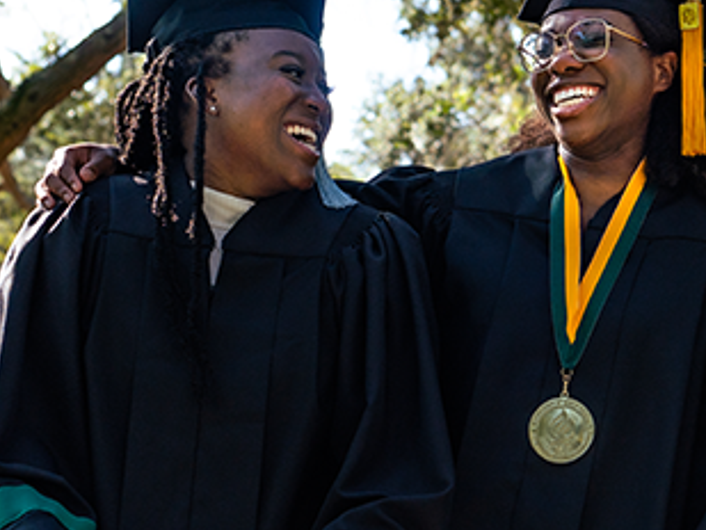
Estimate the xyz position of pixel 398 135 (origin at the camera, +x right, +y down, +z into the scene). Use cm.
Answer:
(41, -114, 1380)

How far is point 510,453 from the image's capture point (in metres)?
3.02

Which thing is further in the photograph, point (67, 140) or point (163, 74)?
point (67, 140)

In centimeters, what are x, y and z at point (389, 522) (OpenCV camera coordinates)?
(6, 46, 274)

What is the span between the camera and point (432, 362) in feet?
9.84

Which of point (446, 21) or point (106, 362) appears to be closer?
point (106, 362)

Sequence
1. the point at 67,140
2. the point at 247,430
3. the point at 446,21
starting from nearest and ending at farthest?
the point at 247,430, the point at 446,21, the point at 67,140

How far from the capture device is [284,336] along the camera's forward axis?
2.97 meters

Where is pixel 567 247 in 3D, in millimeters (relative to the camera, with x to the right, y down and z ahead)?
(444, -35, 3191)

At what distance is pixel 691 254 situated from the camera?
3171mm

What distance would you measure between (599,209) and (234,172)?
79cm

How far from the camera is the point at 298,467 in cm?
292

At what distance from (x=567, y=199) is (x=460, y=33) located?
10.6m

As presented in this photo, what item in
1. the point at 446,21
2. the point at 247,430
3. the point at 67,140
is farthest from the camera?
the point at 67,140

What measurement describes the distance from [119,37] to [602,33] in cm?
786

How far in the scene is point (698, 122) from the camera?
3.28m

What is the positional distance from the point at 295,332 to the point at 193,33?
2.21ft

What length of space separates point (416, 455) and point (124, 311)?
63cm

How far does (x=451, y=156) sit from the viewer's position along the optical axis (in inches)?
573

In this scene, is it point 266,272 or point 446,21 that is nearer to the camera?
point 266,272

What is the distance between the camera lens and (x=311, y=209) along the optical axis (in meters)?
3.11

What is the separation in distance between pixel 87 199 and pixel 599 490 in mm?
1164

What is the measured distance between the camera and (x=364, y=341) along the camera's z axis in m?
3.01
